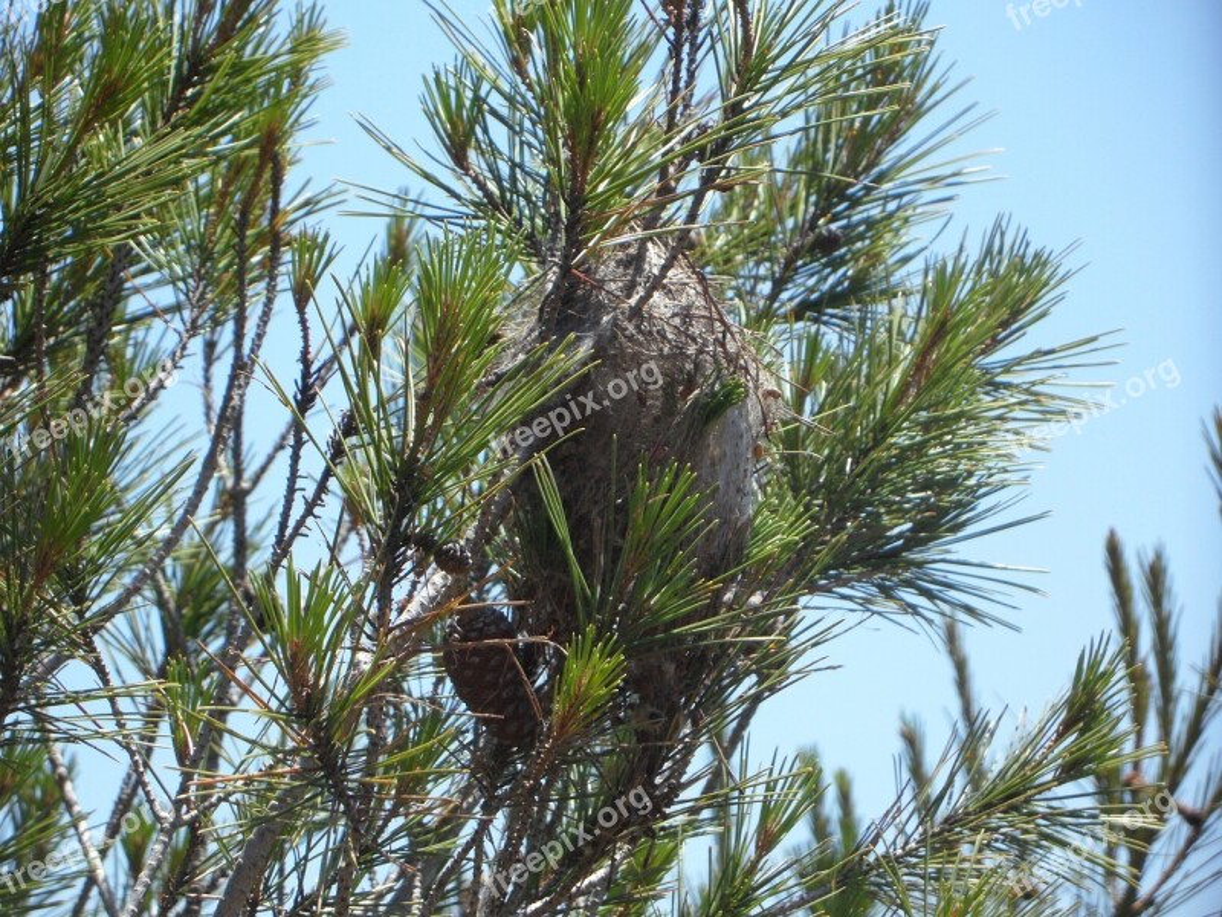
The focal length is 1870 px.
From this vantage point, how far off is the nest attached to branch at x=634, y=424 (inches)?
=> approximately 38.1 in
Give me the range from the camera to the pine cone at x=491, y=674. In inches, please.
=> approximately 34.0 in
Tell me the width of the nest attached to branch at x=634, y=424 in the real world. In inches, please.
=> approximately 4.8 in
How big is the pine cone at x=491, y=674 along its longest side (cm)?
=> approximately 6.7 cm
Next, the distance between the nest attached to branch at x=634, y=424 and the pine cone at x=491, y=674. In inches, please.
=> approximately 6.7 in
